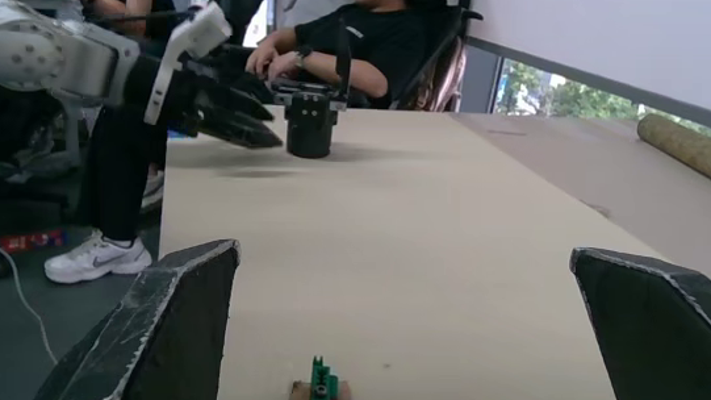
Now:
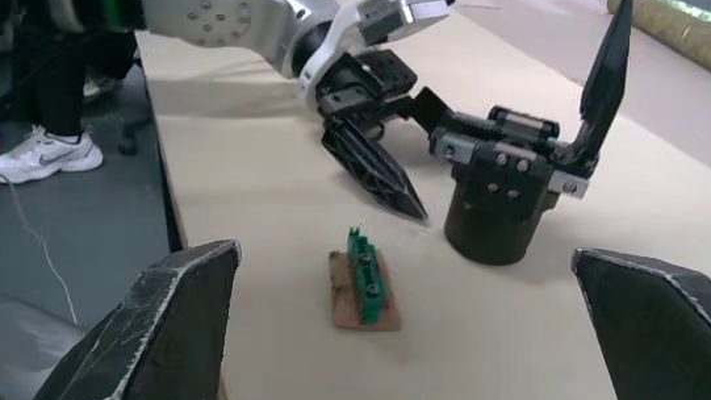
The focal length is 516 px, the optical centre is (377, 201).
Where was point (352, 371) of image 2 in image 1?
out of view
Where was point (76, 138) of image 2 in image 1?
[129, 243]
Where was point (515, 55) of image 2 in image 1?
[533, 180]
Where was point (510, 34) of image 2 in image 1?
[531, 159]
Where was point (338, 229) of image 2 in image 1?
[307, 356]
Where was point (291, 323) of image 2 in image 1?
out of view
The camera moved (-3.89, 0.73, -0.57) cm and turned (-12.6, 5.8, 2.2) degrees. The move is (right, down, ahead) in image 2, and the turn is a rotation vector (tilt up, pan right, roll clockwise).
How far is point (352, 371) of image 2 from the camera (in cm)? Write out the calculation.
In image 1: out of view, so can't triangulate
Estimated depth ~ 19.7 cm
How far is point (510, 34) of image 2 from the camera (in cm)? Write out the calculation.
In image 1: (531, 159)
Lens distortion: small
Without the rotation = (531, 159) rotated by (12.6, -5.8, -2.2) degrees = (477, 38)
Shift in x = 477 - 510 = -33 px
Pixels from centre = 477 - 377 = 100 px
Depth = (focal length * move right - pixels from centre * move ahead) / shift = (516 * (-3.89) - 100 * (-0.57)) / (-33) = (-2007.24 - (-57)) / (-33) = -1950.24 / (-33) = 59.1 cm
